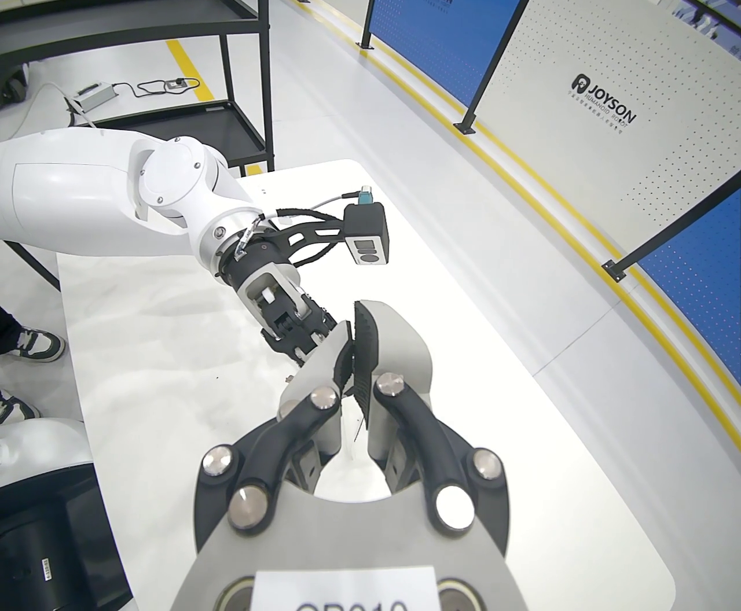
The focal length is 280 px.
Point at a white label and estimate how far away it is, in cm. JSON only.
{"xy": [410, 588], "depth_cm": 4.8}
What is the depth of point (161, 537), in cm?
27.2
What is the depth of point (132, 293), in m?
0.392
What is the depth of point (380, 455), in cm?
9.3
